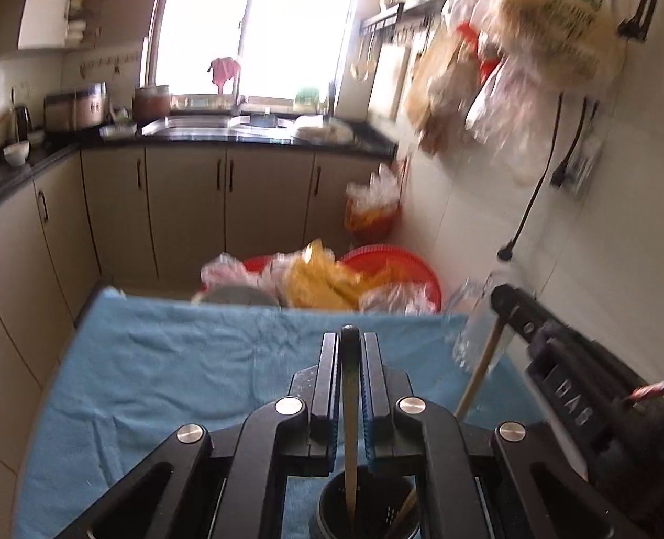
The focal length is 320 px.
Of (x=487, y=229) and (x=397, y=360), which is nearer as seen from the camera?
(x=397, y=360)

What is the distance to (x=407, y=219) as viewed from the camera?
3.928 ft

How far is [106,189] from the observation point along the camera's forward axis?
1187mm

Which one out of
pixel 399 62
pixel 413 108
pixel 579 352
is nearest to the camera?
pixel 579 352

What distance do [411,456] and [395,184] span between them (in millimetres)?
1157

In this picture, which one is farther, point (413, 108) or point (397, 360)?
point (413, 108)

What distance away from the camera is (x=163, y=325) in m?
0.439

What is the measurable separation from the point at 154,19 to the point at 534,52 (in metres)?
1.926

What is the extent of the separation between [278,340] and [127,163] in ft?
3.948

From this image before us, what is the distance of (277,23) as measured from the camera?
143.3 centimetres

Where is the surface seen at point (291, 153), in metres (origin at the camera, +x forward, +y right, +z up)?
(1.270, -0.172, 0.478)

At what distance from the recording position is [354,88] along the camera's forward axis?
5.100 ft

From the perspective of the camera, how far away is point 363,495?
22.2cm

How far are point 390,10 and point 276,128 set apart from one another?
744 millimetres

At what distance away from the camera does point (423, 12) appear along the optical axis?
879 mm

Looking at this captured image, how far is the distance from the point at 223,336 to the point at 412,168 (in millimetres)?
974

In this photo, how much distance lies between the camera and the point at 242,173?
4.204ft

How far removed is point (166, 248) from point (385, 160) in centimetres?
110.3

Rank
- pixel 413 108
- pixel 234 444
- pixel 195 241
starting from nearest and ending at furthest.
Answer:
pixel 234 444 → pixel 413 108 → pixel 195 241

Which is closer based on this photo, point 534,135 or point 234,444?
point 234,444

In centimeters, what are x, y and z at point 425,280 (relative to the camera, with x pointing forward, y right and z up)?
(89.5, 26.8, -3.2)

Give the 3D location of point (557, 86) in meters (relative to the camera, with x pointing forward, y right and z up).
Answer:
(0.373, 0.372, 0.306)

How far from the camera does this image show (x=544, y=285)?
0.545m
